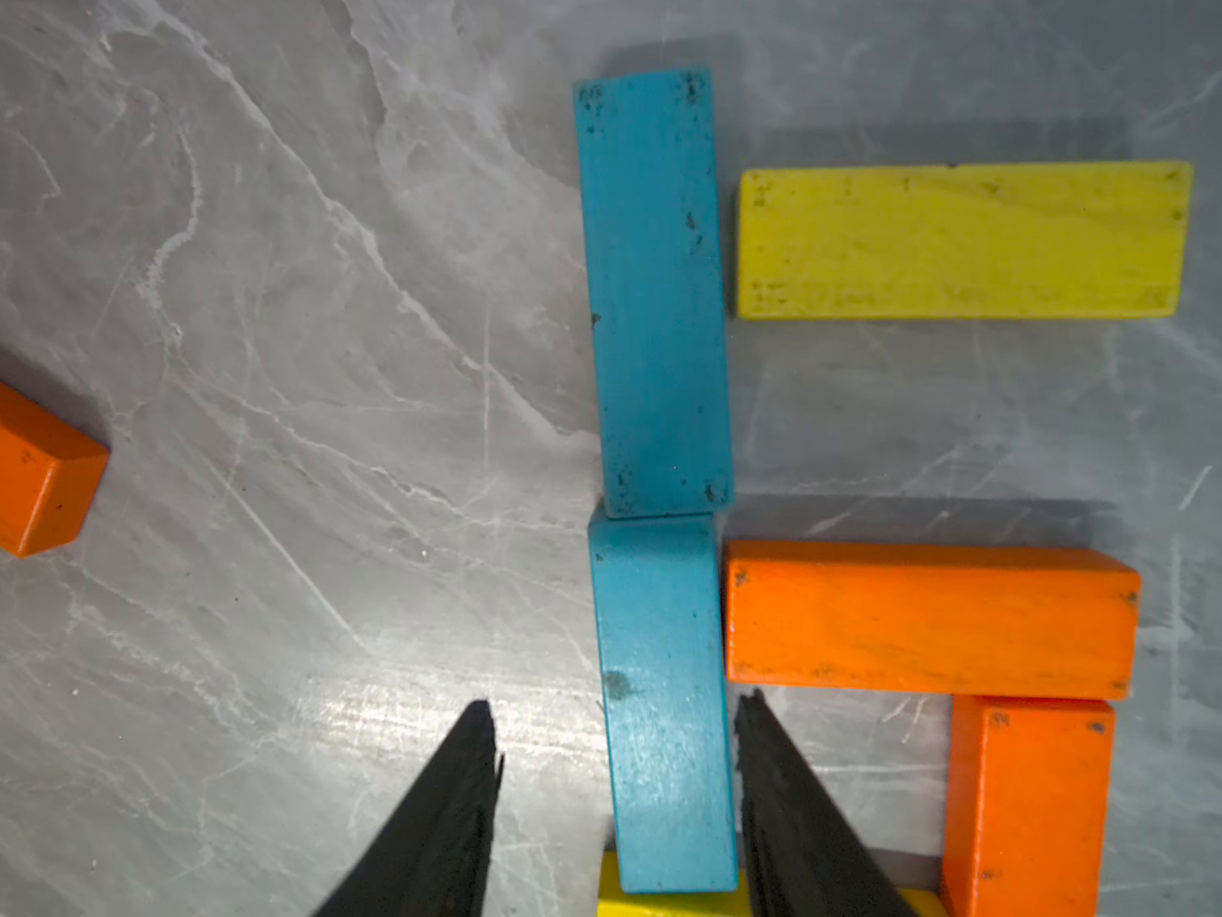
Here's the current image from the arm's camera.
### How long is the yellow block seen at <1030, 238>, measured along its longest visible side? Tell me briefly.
9 cm, roughly.

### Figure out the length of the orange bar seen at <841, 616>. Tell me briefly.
Somewhere around 9 cm.

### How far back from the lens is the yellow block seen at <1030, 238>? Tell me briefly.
It's about 11 cm away.

